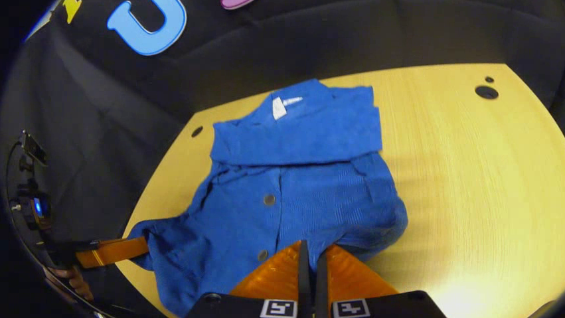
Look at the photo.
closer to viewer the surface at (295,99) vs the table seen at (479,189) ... the table seen at (479,189)
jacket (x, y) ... (293,195)
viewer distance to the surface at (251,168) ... 38.3 centimetres
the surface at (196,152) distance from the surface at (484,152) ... 68.7 centimetres
